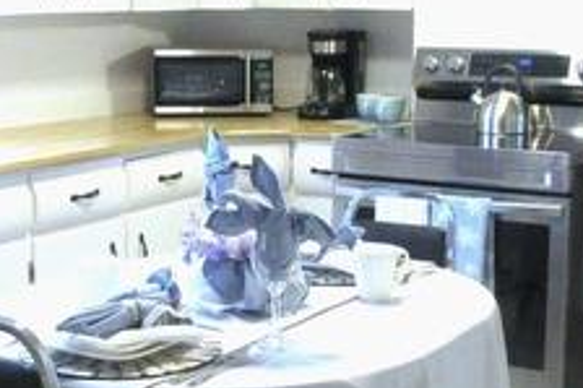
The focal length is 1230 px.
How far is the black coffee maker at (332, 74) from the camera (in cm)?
462.9
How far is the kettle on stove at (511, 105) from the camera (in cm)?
378.7
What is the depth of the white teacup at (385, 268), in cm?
232.4
